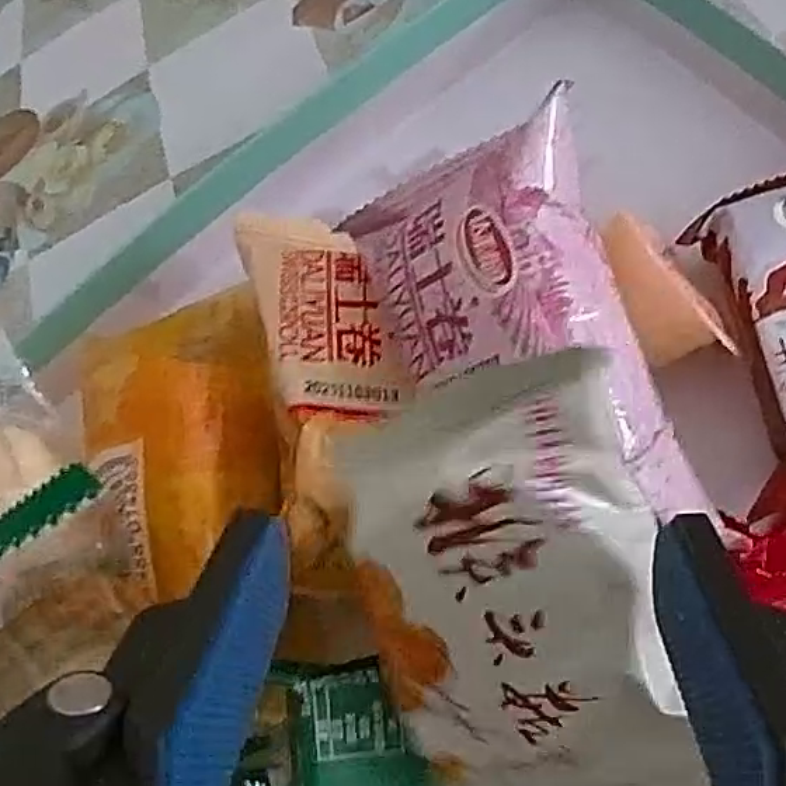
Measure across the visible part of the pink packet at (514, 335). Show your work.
Real size ≈ 4.5 cm
Opposite edges: (410, 371), (622, 300)
Apparent size = √((622 - 410)² + (371 - 300)²) = 224 px
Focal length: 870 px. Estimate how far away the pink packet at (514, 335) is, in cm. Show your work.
Depth = focal length · real size / apparent size = 870 · 4.5 / 224 = 17.5 cm
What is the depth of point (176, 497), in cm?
18.7
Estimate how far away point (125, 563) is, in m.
0.175
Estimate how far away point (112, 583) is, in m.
0.168
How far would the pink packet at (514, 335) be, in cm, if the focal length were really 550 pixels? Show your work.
Depth = focal length · real size / apparent size = 550 · 4.5 / 224 = 11.0 cm
